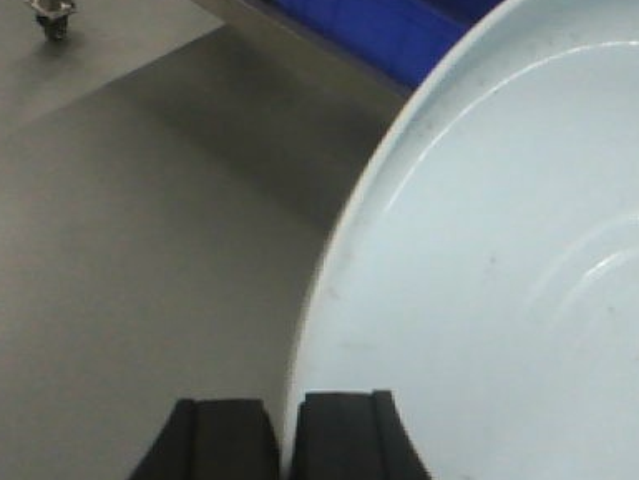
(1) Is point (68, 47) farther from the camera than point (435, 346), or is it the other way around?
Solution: point (68, 47)
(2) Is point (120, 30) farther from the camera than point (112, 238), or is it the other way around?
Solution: point (120, 30)
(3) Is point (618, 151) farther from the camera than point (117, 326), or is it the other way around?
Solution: point (117, 326)
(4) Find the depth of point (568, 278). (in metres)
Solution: 0.16m
